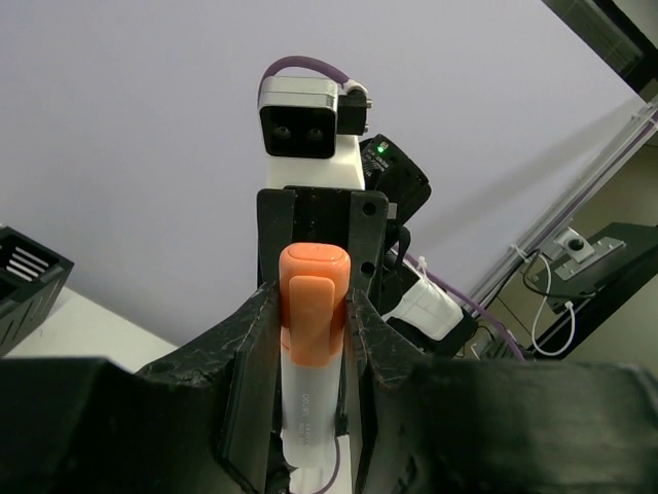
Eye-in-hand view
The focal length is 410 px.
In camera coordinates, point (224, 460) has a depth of 6.8 cm.
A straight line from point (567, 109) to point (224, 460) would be 81.2 cm long.
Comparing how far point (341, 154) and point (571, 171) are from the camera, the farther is point (571, 171).
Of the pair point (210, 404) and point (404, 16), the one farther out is point (404, 16).
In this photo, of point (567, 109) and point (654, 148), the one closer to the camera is point (567, 109).
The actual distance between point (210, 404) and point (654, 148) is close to 343.7 cm.
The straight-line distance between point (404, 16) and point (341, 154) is 52.0 cm.
